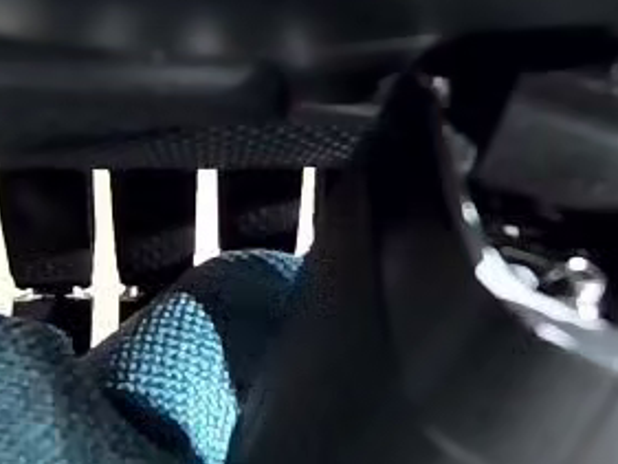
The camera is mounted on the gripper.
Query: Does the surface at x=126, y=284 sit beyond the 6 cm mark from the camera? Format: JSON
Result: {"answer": true}
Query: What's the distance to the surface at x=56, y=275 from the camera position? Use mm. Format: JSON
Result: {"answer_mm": 139}
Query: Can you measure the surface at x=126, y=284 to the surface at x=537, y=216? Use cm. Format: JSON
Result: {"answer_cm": 10.4}
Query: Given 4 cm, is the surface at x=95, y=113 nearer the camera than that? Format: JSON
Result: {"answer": false}
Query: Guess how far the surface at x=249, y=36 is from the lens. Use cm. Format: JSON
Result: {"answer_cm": 6.4}
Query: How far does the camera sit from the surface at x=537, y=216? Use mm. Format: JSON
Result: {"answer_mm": 70}
